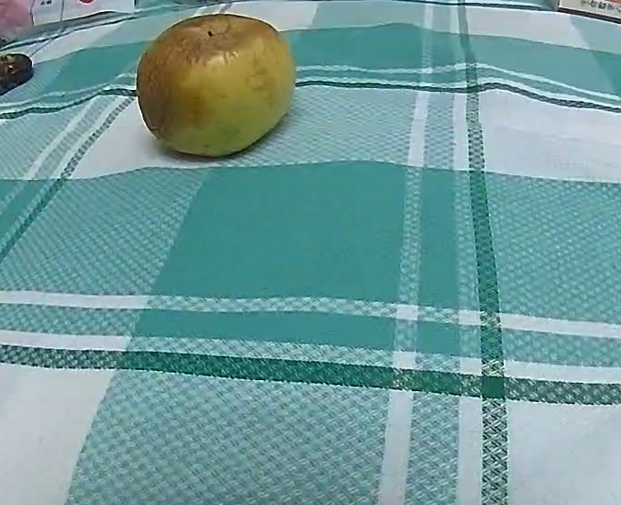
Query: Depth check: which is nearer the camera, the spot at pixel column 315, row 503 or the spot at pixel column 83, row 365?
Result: Of the spot at pixel column 315, row 503 and the spot at pixel column 83, row 365, the camera is closer to the spot at pixel column 315, row 503.
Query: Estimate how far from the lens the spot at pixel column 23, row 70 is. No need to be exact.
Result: From the lens, the spot at pixel column 23, row 70 is about 364 millimetres away.
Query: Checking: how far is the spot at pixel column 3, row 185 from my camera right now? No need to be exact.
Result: The spot at pixel column 3, row 185 appears at a camera distance of 243 millimetres.
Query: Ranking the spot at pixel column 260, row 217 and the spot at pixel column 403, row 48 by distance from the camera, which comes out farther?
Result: For the spot at pixel column 260, row 217 versus the spot at pixel column 403, row 48, the deeper object is the spot at pixel column 403, row 48.
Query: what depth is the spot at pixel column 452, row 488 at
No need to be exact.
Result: The spot at pixel column 452, row 488 lies at roughly 110 millimetres from the camera.
